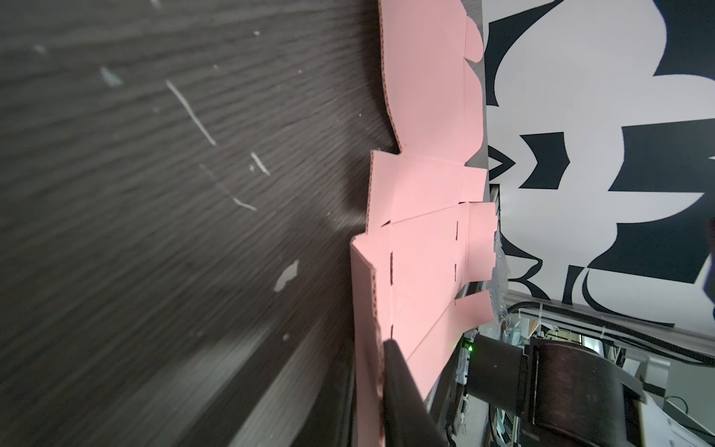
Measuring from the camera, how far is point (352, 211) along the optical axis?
0.124m

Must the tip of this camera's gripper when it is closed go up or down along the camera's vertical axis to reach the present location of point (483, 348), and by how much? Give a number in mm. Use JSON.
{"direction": "down", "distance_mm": 90}

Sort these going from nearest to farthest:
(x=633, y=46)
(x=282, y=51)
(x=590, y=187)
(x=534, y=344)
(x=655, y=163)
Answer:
(x=282, y=51) → (x=534, y=344) → (x=633, y=46) → (x=655, y=163) → (x=590, y=187)

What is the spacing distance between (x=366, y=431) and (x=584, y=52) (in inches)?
18.34

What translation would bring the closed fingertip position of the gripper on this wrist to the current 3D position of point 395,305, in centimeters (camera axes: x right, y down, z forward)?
(2.0, 0.5, 6.9)

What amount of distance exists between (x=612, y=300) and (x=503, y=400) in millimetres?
424

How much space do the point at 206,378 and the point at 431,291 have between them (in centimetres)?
17.7

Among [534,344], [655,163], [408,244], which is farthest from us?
[655,163]

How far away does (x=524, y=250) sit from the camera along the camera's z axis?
536 mm

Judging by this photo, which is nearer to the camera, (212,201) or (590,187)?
(212,201)

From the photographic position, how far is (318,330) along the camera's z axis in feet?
0.363

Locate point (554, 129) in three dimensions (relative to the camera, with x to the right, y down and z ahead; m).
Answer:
(0.295, -0.123, 0.395)

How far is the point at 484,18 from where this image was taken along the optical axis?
1.202ft

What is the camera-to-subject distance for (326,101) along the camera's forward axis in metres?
0.105

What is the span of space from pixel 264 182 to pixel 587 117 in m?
0.470

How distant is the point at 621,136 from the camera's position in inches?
14.07

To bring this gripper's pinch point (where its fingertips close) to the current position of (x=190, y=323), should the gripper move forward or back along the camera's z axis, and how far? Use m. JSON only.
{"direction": "back", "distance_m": 0.025}

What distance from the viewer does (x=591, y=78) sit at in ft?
1.123

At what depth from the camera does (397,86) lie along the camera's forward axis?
0.460 feet

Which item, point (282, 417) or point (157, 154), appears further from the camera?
point (282, 417)

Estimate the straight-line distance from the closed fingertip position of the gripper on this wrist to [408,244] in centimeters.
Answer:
9.0

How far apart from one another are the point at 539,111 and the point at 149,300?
1.614 feet

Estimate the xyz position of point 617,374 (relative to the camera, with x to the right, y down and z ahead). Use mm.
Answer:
(218, 132, 217)

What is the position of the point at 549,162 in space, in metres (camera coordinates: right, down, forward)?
(0.308, -0.080, 0.422)

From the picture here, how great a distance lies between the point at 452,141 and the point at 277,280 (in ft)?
0.607

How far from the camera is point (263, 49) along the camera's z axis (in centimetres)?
8.1
